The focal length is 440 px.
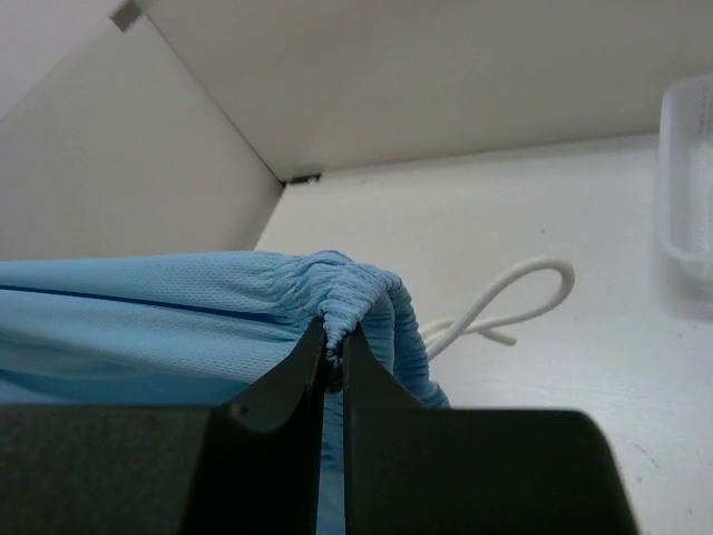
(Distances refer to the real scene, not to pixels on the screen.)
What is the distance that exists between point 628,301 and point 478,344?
8.85 inches

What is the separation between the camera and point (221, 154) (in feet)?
3.667

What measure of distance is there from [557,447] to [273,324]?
143 millimetres

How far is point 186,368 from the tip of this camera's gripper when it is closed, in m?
0.073

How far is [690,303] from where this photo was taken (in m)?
0.588

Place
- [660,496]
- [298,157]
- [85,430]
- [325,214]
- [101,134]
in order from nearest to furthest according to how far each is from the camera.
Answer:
[85,430], [660,496], [101,134], [325,214], [298,157]

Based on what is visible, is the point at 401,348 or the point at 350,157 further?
the point at 350,157

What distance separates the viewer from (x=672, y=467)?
50.5cm

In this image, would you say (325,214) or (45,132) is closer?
(45,132)

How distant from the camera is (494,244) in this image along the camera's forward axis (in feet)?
2.594

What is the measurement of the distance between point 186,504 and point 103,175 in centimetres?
101.0

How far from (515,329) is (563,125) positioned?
411 mm

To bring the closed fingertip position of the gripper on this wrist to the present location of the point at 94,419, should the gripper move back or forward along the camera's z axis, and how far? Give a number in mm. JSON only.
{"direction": "back", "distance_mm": 116}

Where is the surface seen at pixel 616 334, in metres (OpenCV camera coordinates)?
(0.367, 0.086, 0.611)

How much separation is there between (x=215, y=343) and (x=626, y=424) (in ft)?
1.874

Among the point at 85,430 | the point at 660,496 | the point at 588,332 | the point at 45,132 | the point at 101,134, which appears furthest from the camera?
the point at 101,134

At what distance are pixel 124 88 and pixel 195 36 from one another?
0.612 feet

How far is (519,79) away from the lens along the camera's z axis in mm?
761

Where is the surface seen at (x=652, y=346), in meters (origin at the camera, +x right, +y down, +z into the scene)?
(0.398, 0.097, 0.582)

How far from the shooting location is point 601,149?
0.792m

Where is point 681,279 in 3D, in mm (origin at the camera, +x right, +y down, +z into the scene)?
(459, 7, 610)

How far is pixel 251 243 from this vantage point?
1.219 metres

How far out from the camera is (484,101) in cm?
82.6

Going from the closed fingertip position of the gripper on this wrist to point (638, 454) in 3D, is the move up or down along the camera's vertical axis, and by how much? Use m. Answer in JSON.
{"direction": "down", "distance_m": 0.203}

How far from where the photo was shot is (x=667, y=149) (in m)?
0.616

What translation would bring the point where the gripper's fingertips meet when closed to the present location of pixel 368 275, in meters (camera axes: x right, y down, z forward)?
(0.010, -0.016, 0.008)

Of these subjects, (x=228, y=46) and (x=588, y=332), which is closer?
(x=588, y=332)
